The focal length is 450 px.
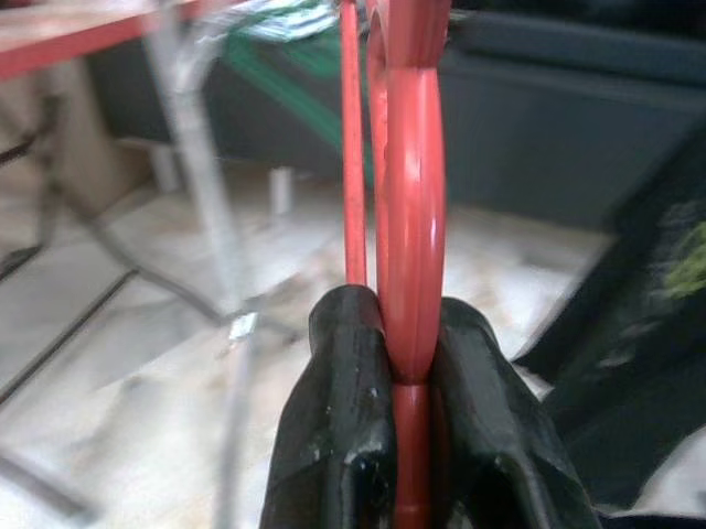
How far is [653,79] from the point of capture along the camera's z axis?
0.859 metres

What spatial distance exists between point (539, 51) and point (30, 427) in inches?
50.47

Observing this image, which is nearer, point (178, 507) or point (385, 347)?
point (385, 347)

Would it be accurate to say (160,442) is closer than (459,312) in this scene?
No

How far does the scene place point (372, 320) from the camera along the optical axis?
7.5 cm

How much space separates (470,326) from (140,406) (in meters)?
1.039

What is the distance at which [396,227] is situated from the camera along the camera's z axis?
0.069 meters

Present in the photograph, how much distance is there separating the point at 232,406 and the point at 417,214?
969 mm

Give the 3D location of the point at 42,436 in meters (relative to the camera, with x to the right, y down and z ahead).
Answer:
(-0.636, 0.350, 0.902)

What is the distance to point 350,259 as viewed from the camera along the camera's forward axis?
0.382ft

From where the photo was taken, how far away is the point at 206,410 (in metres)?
0.937

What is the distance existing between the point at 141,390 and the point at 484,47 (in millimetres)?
1022

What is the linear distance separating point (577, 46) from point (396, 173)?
3.386 ft

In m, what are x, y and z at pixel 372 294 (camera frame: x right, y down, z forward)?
(0.003, 0.006, 0.083)

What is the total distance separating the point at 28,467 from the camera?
858 mm

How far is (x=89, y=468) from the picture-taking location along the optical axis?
33.85 inches

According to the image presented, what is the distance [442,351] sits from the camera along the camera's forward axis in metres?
0.071

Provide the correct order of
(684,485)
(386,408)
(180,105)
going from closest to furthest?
(386,408), (180,105), (684,485)

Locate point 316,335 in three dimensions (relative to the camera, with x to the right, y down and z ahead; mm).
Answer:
(-7, 12, 76)

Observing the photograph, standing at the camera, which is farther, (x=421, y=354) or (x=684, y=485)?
(x=684, y=485)

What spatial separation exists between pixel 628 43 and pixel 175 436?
1213 mm

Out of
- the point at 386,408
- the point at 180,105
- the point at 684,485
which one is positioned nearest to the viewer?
the point at 386,408

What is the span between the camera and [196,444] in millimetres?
888
